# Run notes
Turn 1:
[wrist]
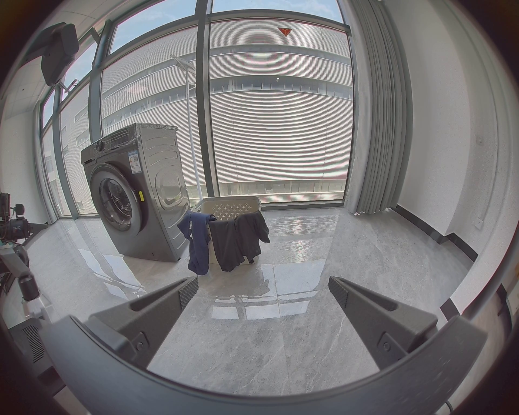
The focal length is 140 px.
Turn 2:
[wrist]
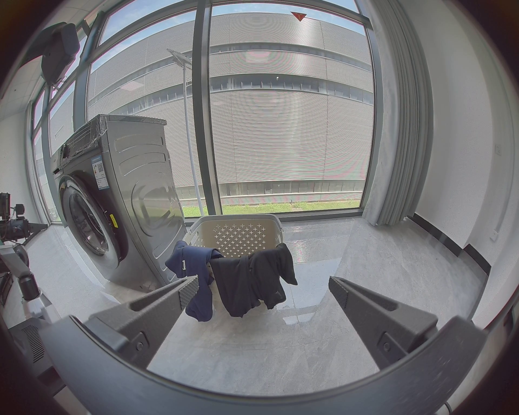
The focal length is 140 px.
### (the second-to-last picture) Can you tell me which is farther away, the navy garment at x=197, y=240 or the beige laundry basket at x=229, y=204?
the beige laundry basket

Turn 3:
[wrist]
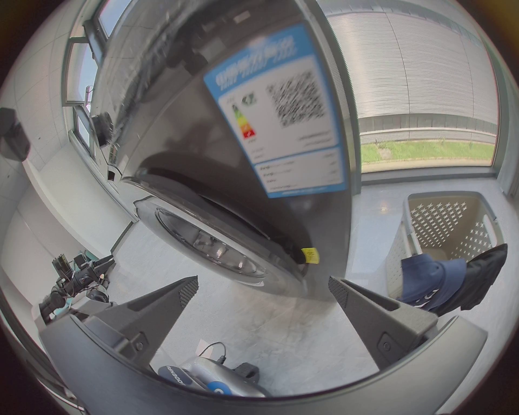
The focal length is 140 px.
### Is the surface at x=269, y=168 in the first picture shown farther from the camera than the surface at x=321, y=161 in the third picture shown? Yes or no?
yes

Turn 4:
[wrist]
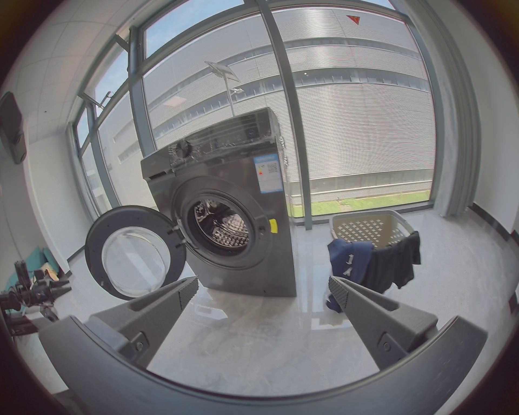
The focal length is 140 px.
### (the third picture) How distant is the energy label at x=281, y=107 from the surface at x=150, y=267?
178.2 cm

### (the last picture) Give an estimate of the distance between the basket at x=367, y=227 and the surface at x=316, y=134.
77.7 cm

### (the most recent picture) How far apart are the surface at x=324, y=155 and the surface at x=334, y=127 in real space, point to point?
24.1 cm

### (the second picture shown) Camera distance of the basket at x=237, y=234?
69.4 cm

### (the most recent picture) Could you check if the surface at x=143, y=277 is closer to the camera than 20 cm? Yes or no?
no

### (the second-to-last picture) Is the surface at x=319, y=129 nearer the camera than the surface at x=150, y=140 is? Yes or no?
yes

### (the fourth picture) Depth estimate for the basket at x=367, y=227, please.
64.7 cm

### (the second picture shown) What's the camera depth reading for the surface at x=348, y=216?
126.6 cm

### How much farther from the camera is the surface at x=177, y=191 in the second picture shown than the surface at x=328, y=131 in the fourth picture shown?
18.2 cm

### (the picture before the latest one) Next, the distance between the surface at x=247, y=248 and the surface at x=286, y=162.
8.5 cm

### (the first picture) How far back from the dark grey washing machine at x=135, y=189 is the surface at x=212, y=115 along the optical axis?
54.6 cm

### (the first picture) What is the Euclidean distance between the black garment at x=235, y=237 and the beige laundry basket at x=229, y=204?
29.9 cm

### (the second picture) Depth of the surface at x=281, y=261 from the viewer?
42.9 cm

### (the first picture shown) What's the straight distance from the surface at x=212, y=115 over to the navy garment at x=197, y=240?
112.1 cm

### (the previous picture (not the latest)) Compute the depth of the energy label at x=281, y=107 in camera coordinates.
6.9 cm

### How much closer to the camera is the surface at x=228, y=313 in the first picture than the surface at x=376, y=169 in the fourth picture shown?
44.9 cm

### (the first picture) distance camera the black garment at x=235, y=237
66.0 cm

